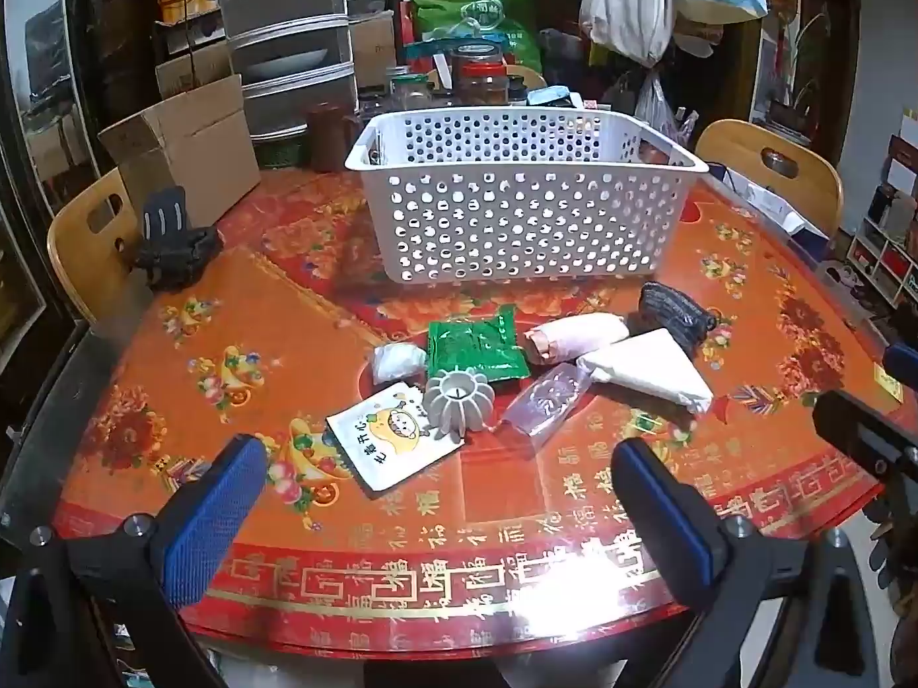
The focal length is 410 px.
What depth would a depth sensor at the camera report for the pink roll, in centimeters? 28
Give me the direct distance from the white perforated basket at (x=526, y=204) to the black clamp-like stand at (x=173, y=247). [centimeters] 38
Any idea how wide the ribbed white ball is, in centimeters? 4
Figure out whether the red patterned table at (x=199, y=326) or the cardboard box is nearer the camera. red patterned table
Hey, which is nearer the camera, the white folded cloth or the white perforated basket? white folded cloth
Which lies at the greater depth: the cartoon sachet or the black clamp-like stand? black clamp-like stand
